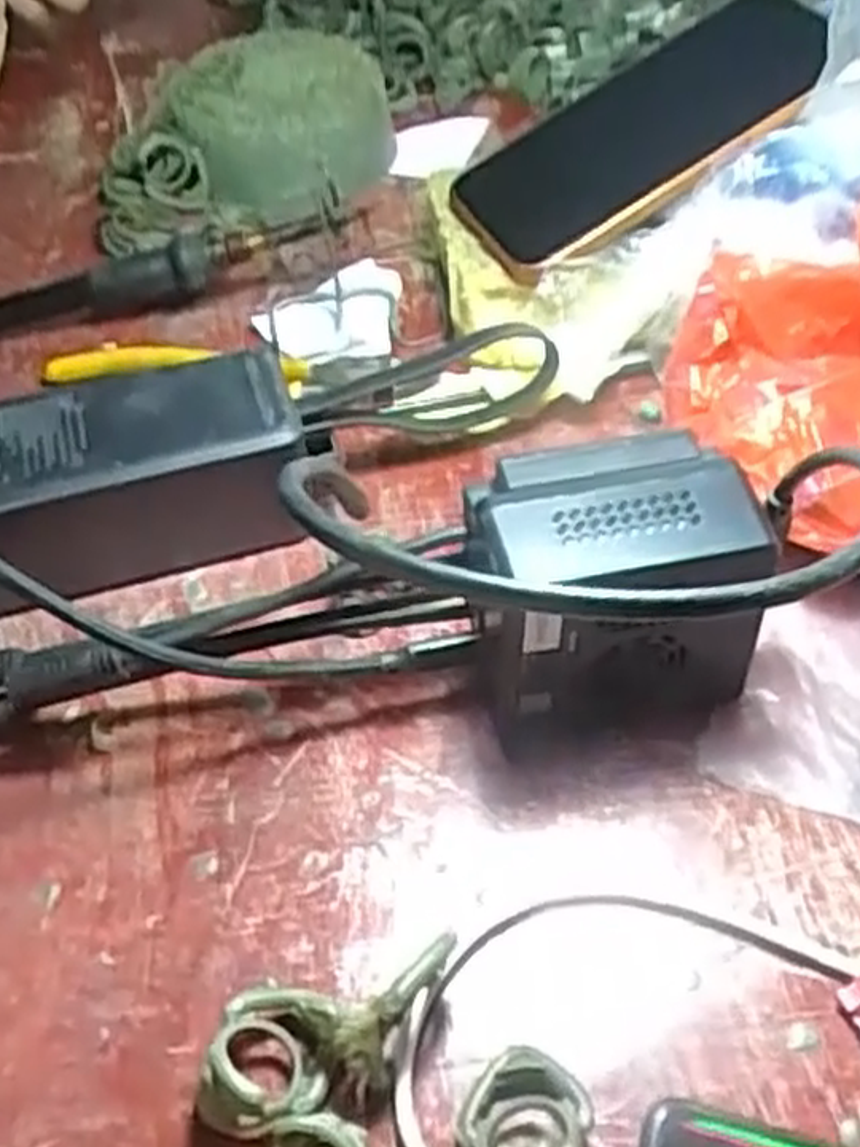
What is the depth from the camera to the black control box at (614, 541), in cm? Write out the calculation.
Edges: (482, 613), (777, 562)
Physical span across the view ≈ 8.8 cm
Span in pixels = √((777 - 482)² + (613 - 562)²) = 299 px
Focal length ≈ 1170 px
Distance from the camera = focal length × physical span / span in pixels = 1170 × 8.8 / 299 = 34.4 cm
